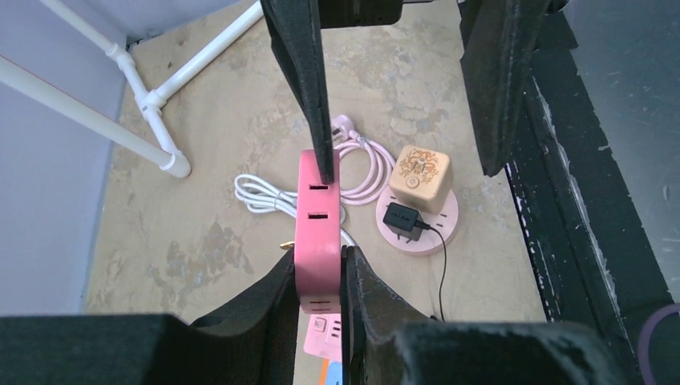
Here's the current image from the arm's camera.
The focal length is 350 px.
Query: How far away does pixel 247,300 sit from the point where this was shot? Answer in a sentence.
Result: That's 8.8 cm.
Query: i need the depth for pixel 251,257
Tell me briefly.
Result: Estimated at 51.2 cm.
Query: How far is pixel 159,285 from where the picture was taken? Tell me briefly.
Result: Estimated at 55.0 cm.
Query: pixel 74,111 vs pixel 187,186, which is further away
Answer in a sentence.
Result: Pixel 187,186 is deeper.
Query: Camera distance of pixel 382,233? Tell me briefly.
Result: 42.8 cm or so.
